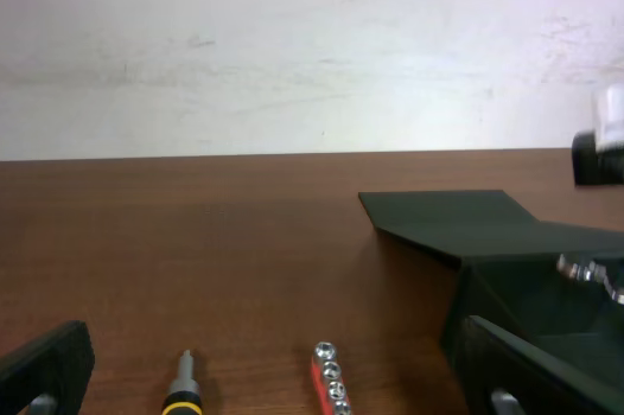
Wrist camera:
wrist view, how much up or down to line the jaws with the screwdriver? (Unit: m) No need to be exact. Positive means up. -0.14
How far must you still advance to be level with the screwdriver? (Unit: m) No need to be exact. 0.10
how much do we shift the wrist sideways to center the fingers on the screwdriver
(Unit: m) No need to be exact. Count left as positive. 0.06
